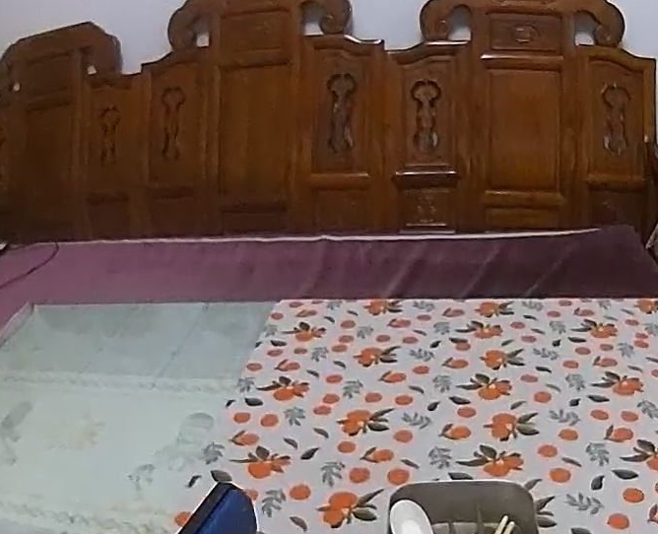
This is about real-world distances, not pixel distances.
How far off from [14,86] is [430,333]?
5.486 feet

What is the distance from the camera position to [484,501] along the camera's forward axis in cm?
49.2

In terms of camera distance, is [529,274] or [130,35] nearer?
[529,274]

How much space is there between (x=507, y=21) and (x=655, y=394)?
110.3cm

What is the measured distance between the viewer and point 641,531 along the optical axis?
456 mm

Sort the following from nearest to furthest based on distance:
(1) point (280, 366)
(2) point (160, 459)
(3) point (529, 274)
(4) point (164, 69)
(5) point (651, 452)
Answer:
(5) point (651, 452), (2) point (160, 459), (1) point (280, 366), (3) point (529, 274), (4) point (164, 69)

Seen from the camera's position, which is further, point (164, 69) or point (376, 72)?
point (164, 69)

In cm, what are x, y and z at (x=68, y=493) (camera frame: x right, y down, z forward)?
(-31.0, 23.9, 61.1)

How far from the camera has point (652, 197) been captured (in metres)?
1.367

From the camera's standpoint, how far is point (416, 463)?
0.596m

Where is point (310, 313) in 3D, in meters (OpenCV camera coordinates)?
(-0.028, 0.070, 0.926)

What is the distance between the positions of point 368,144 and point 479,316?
78.9 centimetres

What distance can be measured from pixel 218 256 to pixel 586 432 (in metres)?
1.067

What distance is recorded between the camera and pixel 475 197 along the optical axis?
4.913ft

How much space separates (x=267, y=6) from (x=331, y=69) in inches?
10.18

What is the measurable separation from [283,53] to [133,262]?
0.658m

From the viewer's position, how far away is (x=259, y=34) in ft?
5.101

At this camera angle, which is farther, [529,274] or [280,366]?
[529,274]

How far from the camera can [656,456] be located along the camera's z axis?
541 mm

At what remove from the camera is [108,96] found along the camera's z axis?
168.8cm

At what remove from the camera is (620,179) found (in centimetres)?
140.7

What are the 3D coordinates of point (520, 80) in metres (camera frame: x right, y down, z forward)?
(0.464, -0.482, 1.434)

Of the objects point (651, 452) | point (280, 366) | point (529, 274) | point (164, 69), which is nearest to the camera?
point (651, 452)
